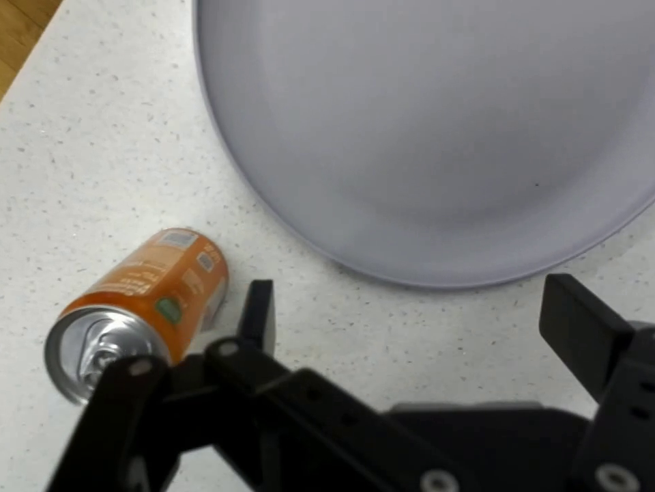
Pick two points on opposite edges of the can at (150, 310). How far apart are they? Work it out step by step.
Actual size ≈ 10.8 cm
Edges: (56, 388), (222, 252)
Apparent size = √((222 - 56)² + (388 - 252)²) = 215 px
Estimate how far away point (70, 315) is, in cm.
19.3
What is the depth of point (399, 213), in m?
0.273
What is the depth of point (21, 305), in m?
0.303
